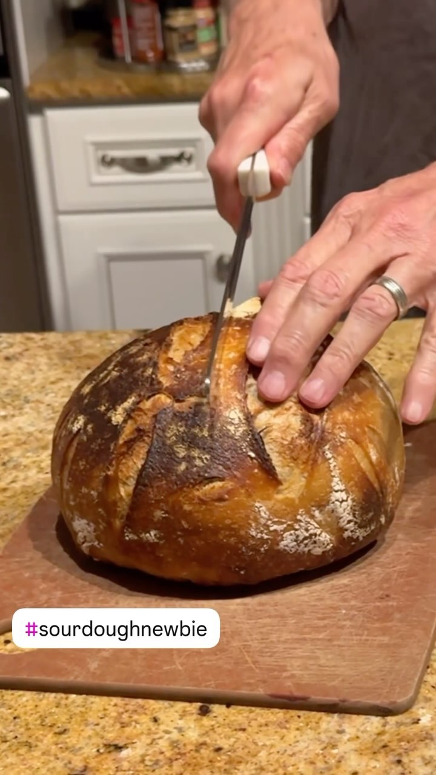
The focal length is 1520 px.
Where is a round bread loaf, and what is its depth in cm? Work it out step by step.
Position in the image: (223, 464)
Endpoints: (55, 445), (402, 479)
Apparent size = √((402 - 55)² + (479 - 445)²) = 349 px
Real size ≈ 23.6 cm
Depth = focal length × real size / apparent size = 1520 × 23.6 / 349 = 102.8 cm
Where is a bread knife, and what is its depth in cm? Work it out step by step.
Position in the image: (250, 192)
Endpoints: (206, 395), (261, 150)
Apparent size = √((261 - 206)² + (395 - 150)²) = 251 px
Real size ≈ 18.3 cm
Depth = focal length × real size / apparent size = 1520 × 18.3 / 251 = 110.8 cm
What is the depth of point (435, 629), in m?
0.997
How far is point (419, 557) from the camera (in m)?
1.047
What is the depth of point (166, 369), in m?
1.051
